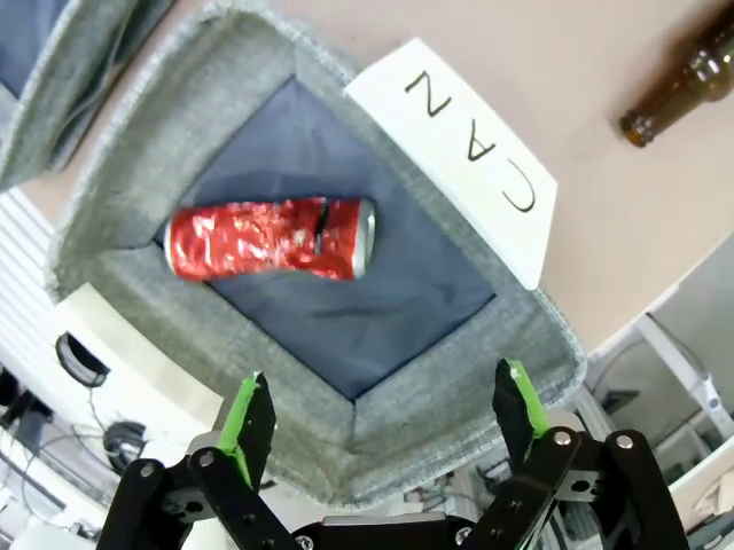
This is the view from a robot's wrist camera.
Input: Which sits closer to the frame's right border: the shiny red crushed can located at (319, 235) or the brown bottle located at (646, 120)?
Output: the brown bottle
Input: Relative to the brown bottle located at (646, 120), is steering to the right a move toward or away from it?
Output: toward
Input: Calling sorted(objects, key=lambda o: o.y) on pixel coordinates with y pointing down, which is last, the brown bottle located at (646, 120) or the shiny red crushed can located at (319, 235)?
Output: the shiny red crushed can
